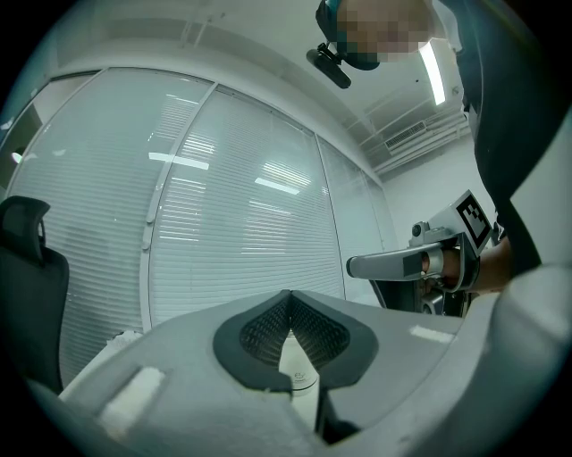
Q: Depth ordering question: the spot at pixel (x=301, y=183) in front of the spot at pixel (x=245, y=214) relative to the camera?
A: No
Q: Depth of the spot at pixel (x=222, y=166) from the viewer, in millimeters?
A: 606
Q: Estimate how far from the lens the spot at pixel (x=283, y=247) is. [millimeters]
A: 695
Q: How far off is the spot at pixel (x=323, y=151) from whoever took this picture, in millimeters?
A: 1283
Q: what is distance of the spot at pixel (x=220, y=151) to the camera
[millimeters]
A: 618
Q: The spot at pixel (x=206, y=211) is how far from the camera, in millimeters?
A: 516
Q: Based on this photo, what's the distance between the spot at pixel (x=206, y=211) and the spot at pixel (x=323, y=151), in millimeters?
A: 1278
